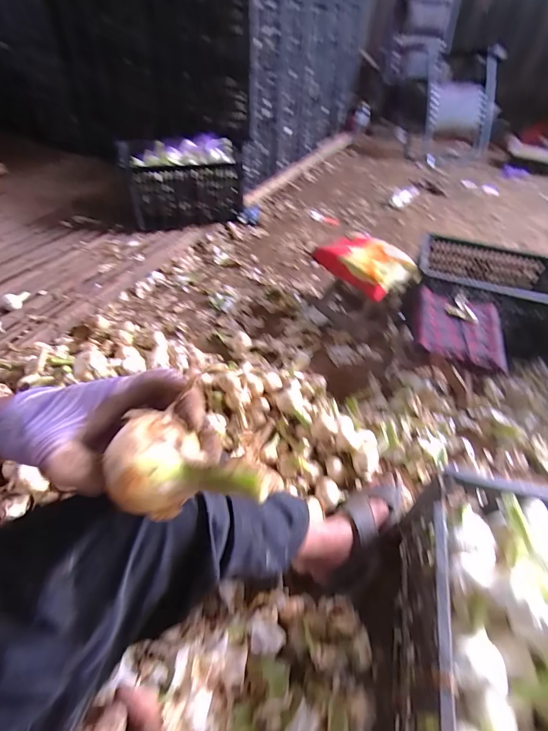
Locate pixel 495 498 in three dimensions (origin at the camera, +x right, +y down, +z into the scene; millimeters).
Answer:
(337, 203, 544)

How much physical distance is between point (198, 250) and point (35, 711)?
1.352 metres

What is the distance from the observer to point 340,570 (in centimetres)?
65.6

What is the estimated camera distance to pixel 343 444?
808 millimetres

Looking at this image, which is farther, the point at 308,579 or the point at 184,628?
the point at 308,579

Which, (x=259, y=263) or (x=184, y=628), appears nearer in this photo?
(x=184, y=628)

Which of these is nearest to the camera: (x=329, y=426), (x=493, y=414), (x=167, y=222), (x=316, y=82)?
(x=329, y=426)

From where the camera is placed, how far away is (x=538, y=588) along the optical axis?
44.9cm

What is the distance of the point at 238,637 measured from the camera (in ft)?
1.873

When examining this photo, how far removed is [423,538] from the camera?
55.2 centimetres

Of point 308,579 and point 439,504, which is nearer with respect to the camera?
point 439,504

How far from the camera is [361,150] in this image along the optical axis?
2.258 meters

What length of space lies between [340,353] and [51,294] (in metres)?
0.866

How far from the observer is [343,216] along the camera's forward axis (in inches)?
67.43

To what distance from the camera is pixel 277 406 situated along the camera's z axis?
2.879 feet

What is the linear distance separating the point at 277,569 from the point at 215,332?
2.484 feet

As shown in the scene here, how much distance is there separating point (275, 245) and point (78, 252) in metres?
0.744

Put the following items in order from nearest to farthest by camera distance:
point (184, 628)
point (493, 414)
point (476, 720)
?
1. point (476, 720)
2. point (184, 628)
3. point (493, 414)

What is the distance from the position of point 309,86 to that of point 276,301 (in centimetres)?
112.4

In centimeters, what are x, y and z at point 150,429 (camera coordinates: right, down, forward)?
(-7.9, 4.1, 22.8)

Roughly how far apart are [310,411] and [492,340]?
0.534 meters

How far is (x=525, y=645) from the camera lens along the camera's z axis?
42.3 cm

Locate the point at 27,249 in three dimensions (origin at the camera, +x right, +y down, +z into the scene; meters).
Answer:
(-0.811, -0.381, 1.176)
